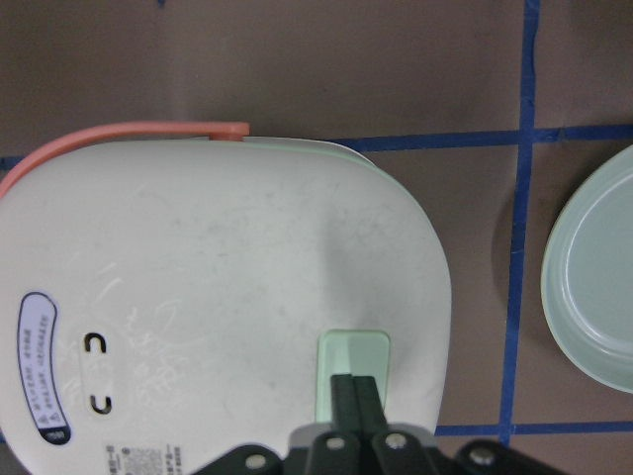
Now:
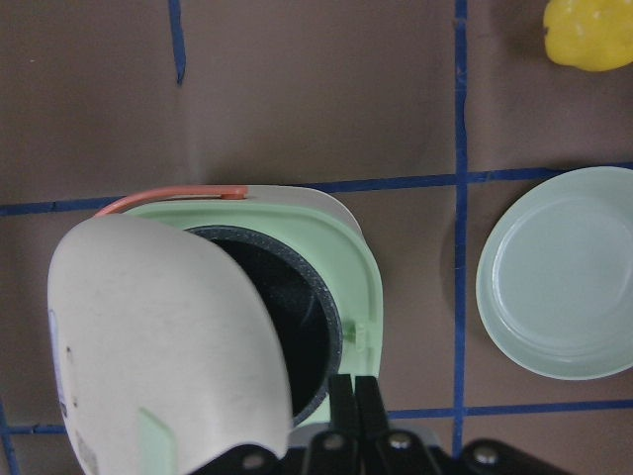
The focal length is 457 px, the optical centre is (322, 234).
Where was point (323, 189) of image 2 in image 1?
[347, 145]
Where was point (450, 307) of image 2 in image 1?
[502, 301]
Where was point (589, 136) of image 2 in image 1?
out of view
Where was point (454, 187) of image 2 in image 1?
[515, 148]
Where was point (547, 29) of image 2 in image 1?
out of view
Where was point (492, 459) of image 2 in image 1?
on the gripper
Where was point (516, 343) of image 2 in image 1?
[586, 349]
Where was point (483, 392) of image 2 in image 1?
[536, 406]
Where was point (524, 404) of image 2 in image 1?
[586, 421]
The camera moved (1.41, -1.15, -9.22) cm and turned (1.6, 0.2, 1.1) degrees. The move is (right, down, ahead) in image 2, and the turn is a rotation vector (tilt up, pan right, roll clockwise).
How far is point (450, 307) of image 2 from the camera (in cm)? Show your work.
Match in image 1: (502, 301)
Lens distortion: small
With the camera's turn undone = (502, 301) rotated by (-1.6, -0.2, -1.1) degrees = (502, 311)
Shift in x = 502 - 450 = 52 px
Pixels from centre = 502 - 322 = 180 px
Depth = (focal length * move right - pixels from centre * move ahead) / shift = (457 * 1.41 - 180 * (-9.22)) / 52 = (644.37 - (-1659.6)) / 52 = 2303.97 / 52 = 44.3 cm
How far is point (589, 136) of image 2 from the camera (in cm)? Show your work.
Match in image 1: out of view, so can't triangulate
Estimated depth ~ 40.2 cm
